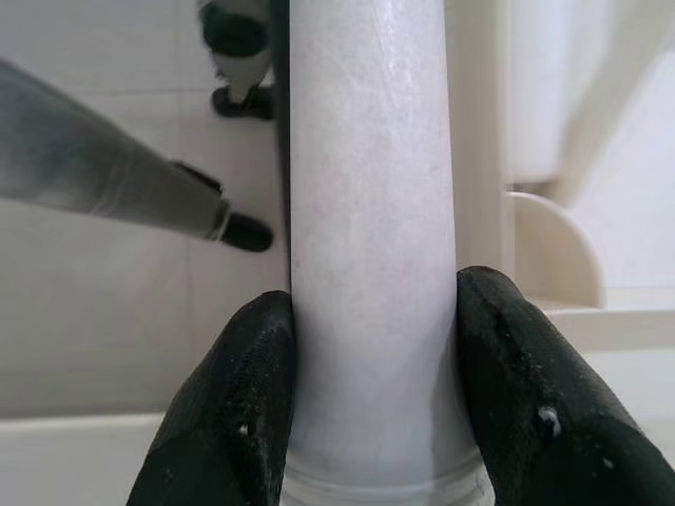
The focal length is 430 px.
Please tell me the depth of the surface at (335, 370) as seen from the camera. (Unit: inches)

The surface at (335, 370) sits about 3.2 in away.

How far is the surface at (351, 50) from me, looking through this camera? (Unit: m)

The surface at (351, 50) sits about 0.084 m away.

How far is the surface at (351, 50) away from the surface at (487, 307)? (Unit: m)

Approximately 0.056 m.

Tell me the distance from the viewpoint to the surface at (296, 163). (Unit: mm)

It's 90 mm away.

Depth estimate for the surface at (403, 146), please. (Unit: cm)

8.3 cm from the camera.

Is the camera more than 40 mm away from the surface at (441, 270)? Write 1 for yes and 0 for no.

1

